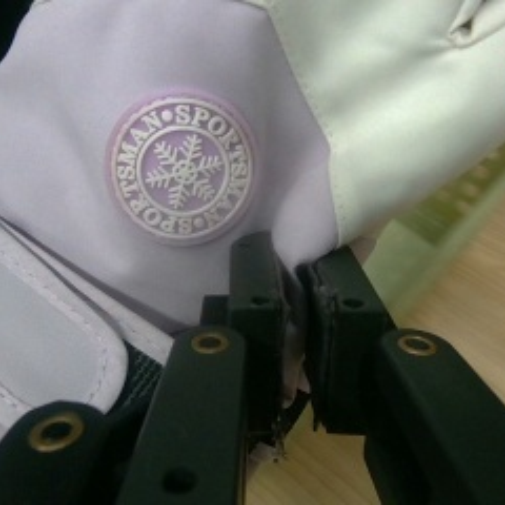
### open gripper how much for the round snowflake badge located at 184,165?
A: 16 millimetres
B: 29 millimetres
B

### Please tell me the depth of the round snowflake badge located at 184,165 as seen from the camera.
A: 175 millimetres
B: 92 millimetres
B

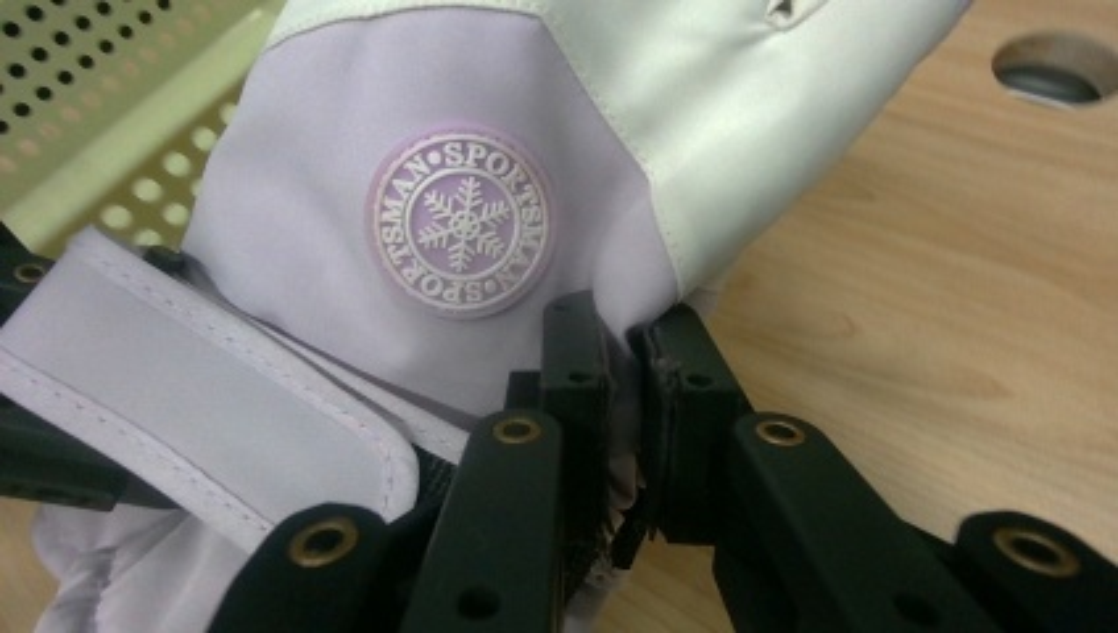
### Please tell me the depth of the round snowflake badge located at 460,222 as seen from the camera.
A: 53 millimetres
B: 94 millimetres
B

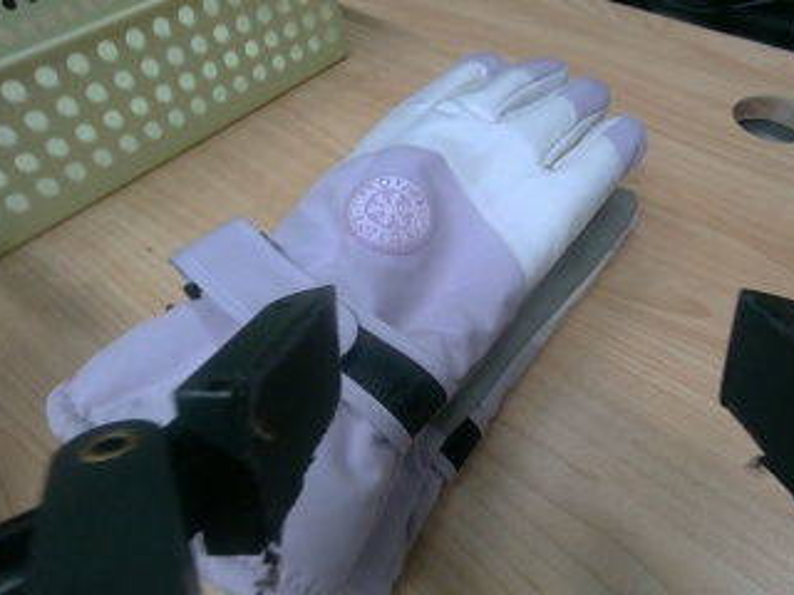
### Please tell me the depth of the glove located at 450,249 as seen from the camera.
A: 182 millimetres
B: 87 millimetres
A

